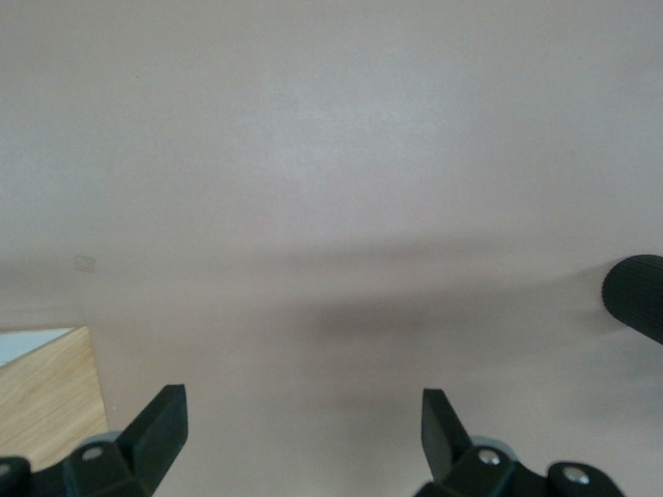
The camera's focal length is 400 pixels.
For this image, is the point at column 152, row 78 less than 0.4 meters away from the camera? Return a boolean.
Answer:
false
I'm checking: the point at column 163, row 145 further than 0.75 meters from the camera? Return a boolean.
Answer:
false
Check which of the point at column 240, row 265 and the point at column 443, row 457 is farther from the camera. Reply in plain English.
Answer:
The point at column 240, row 265 is farther.
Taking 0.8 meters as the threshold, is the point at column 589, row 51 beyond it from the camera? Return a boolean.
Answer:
false
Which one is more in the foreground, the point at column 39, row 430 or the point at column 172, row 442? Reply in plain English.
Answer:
It looks like the point at column 172, row 442 is nearer.
